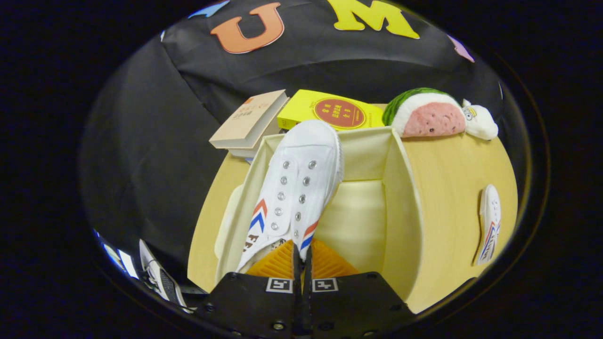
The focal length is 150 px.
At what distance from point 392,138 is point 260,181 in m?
0.194

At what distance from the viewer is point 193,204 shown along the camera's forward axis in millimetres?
574

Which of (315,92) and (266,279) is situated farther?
(315,92)

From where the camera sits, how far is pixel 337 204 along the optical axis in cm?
27.7

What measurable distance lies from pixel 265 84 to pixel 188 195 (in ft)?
2.200

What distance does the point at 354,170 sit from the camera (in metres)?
0.256

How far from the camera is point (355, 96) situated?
50.2 cm

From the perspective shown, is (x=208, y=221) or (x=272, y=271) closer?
(x=272, y=271)

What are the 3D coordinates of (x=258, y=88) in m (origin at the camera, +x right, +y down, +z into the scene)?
(-0.197, -0.409, 0.518)

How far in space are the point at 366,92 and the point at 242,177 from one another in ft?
1.841

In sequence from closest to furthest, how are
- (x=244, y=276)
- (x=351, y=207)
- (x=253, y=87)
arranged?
(x=244, y=276) < (x=351, y=207) < (x=253, y=87)

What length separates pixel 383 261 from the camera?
0.614ft

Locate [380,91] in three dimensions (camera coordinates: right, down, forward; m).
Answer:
(0.291, -0.366, 0.451)

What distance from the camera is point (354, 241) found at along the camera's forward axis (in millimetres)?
225

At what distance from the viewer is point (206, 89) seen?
0.491 metres

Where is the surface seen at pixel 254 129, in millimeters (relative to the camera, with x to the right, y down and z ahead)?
(-125, -121, 341)

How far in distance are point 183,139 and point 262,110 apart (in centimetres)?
46.8

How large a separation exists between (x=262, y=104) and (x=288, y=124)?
144 millimetres

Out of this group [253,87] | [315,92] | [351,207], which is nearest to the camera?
[351,207]

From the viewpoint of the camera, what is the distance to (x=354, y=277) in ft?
0.203

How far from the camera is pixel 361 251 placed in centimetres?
21.0

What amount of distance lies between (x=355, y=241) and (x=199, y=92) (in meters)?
0.887

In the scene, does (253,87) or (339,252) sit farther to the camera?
(253,87)
